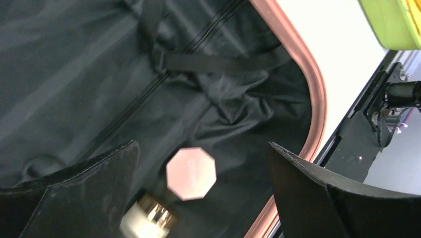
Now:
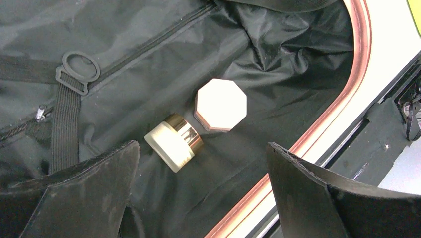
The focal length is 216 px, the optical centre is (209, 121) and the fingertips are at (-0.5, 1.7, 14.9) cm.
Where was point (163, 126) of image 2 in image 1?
[135, 211]
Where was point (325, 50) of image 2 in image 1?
[286, 100]
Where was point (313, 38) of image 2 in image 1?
[273, 88]
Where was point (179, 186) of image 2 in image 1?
out of view
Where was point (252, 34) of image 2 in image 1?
[213, 96]
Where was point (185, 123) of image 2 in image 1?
[156, 204]
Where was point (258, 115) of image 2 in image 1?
[229, 172]
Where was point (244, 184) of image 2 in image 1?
out of view
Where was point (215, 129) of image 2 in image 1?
[188, 199]
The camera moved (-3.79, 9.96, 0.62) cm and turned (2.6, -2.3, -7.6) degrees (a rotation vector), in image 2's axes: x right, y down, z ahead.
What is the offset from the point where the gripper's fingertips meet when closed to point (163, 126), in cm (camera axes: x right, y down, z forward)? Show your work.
In image 1: (135, 211)
Lens distortion: small
With the camera's turn undone = (135, 211) rotated by (-2.6, 2.3, 7.6) degrees = (131, 211)
Shift in y = 211 - 126 = 85 px
Pixels from centre = 211 - 121 = 90 px
Depth = (focal length · move down - pixels from centre · move ahead) / shift = (216 · 9.96 - 90 · 0.62) / 85 = (2151.36 - 55.8) / 85 = 2095.56 / 85 = 24.7 cm
Right of the camera = (x - centre x) · depth / focal length = (163 - 209) · 24.7 / 216 = -5.3 cm
Down from the camera = (y - centre y) · depth / focal length = (126 - 121) · 24.7 / 216 = 0.6 cm
From the fingertips = (right, down, depth) - fingertips = (-5.3, 0.6, 24.7) - (-0.5, 1.7, 14.9) = (-4.8, -1.1, 9.8) cm
Between the fingers? no
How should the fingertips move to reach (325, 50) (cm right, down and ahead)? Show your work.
In image 1: (286, 100)
Lens distortion: small
With the camera's turn undone = (286, 100) rotated by (-2.6, 2.3, 7.6) degrees = (297, 121)
Shift in y = 121 - 50 = 71 px
Pixels from centre = 121 - 121 = 0 px
Depth = (focal length · move down - pixels from centre · move ahead) / shift = (216 · 9.96 - 0 · 0.62) / 71 = (2151.36 - 0) / 71 = 2151.36 / 71 = 30.3 cm
Right of the camera ≈ 16.6 cm
Down from the camera ≈ -10.2 cm
From the fingertips = (right, down, depth) - fingertips = (16.6, -10.2, 30.3) - (-0.5, 1.7, 14.9) = (17.1, -11.9, 15.4) cm
Between the fingers? no
